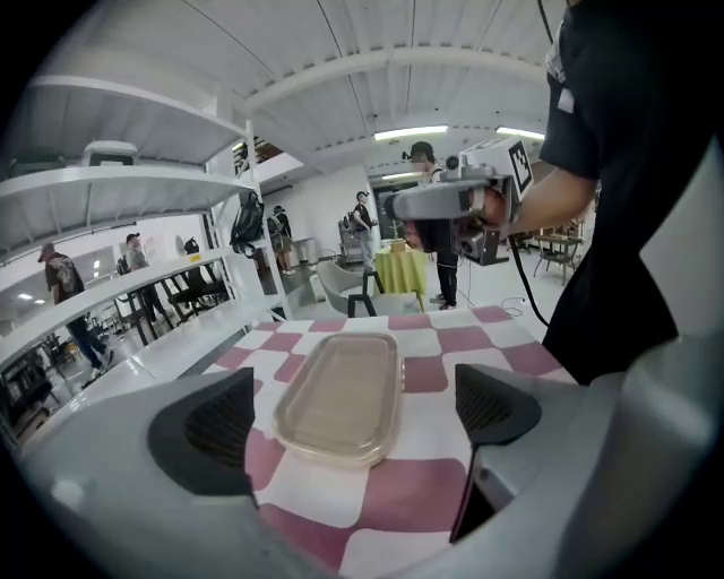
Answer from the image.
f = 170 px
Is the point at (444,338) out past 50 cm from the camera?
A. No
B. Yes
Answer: A.
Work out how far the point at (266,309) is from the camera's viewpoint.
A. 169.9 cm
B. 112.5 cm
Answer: B.
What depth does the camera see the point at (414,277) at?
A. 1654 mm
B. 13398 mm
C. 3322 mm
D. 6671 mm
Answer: A.
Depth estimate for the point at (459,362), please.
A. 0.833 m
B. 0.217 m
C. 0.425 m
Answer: B.
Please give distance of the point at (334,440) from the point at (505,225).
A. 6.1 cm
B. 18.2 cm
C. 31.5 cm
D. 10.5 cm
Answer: C.
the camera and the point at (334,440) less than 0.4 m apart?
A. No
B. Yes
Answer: B.
